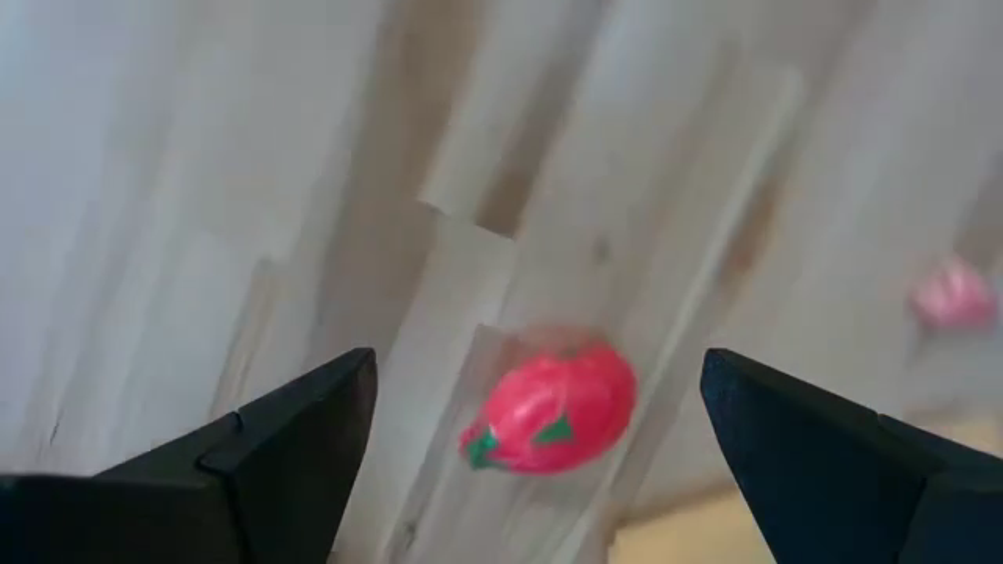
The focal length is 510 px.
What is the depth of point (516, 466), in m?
0.20
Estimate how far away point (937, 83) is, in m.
0.22
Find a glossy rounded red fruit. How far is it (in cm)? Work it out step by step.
Position in the image: (552, 414)
Edges: (536, 356), (558, 472)
Span in the image = √((558 − 536)² + (472 − 356)²) = 118 px
Actual span ≈ 4.6 cm
Depth = focal length × actual span / span in the image = 510 × 4.6 / 118 = 19.9 cm
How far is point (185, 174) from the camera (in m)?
0.22
